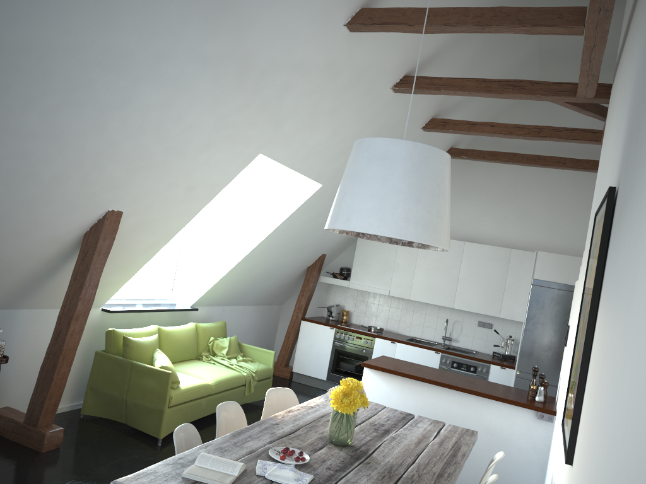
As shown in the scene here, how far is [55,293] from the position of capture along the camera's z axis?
463 cm

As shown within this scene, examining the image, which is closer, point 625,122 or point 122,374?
point 625,122

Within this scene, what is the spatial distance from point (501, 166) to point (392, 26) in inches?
173

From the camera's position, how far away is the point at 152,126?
3722 millimetres

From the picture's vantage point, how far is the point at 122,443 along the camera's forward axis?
4.60 m

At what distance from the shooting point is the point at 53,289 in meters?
4.56

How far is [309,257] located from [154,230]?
3308 millimetres

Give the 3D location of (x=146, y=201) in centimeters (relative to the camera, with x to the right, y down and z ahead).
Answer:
(-138, -31, 437)

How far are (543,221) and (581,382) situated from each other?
5634 mm

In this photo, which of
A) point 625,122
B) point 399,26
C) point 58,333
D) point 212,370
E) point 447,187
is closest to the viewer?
point 625,122

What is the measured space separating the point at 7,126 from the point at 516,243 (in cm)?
641

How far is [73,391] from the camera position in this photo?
5160 mm

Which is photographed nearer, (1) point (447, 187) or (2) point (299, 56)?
(1) point (447, 187)

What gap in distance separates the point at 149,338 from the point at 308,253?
9.59 ft

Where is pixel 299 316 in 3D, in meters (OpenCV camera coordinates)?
(-0.34, 1.07, 8.10)

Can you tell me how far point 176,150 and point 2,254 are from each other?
1.38 m

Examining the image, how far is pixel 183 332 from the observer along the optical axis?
598cm

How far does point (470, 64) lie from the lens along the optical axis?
596cm

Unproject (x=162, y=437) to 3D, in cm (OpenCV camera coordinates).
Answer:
(-135, 165, 472)

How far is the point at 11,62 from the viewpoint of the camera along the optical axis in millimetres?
2729

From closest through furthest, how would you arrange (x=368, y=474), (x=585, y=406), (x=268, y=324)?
1. (x=585, y=406)
2. (x=368, y=474)
3. (x=268, y=324)

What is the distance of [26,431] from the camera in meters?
4.21
